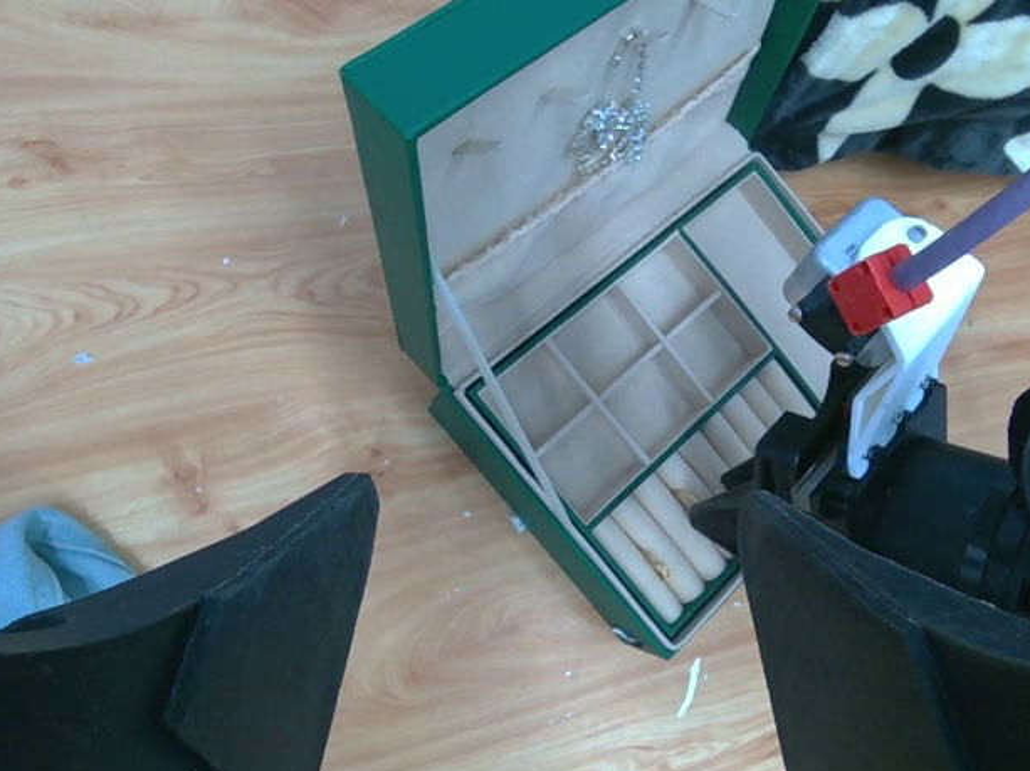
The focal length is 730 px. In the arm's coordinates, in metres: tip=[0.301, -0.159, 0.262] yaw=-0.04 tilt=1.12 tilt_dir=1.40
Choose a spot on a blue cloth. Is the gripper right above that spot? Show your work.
Blue cloth: at (39, 561)
Where the gripper would land: (433, 545)
Error right in the picture ≈ -0.171 m
Error up in the picture ≈ -0.015 m
Picture right, in the arm's axes = (cos(yaw), sin(yaw)) = (cos(-0.04), sin(-0.04)) = (0.999, -0.040)
Picture up, in the arm's axes = (-sin(yaw), cos(yaw)) = (0.040, 0.999)
Move = error right × picture right + error up × picture up = -0.171 × (0.999, -0.040) + (-0.015) × (0.040, 0.999) = (-0.171, -0.008) m
New position = tip + move = (0.301, -0.159) + (-0.171, -0.008) = (0.130, -0.167) m
Distance to move = √((-0.171)² + (-0.008)²) = 0.171 m
Lined up (within 0.02 m)? 0.171 ≥ 0.02, so no
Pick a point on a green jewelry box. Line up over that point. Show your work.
Green jewelry box: at (588, 264)
Where the gripper would land: (433, 545)
Error right in the picture ≈ 0.063 m
Error up in the picture ≈ 0.141 m
Picture right, in the arm's axes = (cos(yaw), sin(yaw)) = (cos(-0.04), sin(-0.04)) = (0.999, -0.040)
Picture up, in the arm's axes = (-sin(yaw), cos(yaw)) = (0.040, 0.999)
Move = error right × picture right + error up × picture up = 0.063 × (0.999, -0.040) + 0.141 × (0.040, 0.999) = (0.069, 0.138) m
New position = tip + move = (0.301, -0.159) + (0.069, 0.138) = (0.370, -0.021) m
Distance to move = √(0.069² + 0.138²) = 0.154 m
Already lined up (within 0.02 m)? 0.154 ≥ 0.02, so no
